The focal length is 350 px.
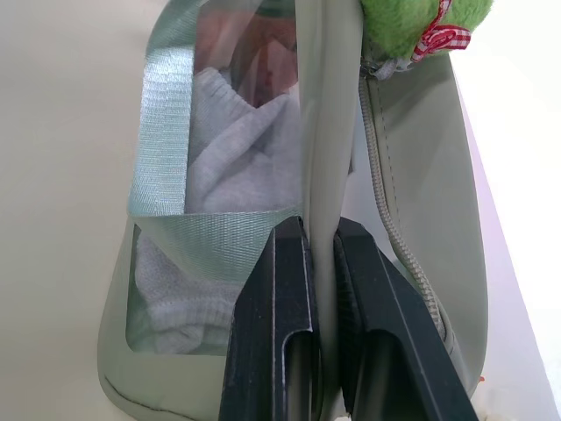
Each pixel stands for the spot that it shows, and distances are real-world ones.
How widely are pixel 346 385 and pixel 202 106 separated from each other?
12.9cm

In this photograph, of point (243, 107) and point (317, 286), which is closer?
point (317, 286)

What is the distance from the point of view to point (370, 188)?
12.0cm

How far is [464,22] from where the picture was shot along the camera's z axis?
10.4 centimetres

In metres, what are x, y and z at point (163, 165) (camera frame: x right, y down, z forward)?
(-0.045, -0.018, 0.136)

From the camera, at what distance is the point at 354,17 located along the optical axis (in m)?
0.094

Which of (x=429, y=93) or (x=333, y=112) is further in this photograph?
(x=429, y=93)

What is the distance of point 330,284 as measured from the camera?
0.231ft

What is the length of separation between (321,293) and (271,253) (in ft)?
0.042

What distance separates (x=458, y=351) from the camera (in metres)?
0.103

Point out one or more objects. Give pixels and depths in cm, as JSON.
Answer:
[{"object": "keychain", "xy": [412, 22], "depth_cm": 9.8}]

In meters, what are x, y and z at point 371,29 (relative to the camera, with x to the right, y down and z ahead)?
(0.027, -0.052, 0.100)

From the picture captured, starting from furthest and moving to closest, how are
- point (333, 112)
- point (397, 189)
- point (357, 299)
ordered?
point (397, 189), point (333, 112), point (357, 299)

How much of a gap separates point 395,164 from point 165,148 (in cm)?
8.9

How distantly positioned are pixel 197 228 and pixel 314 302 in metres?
0.061

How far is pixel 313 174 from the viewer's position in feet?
0.267

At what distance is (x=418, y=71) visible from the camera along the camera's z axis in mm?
126

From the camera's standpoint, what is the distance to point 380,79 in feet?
0.393
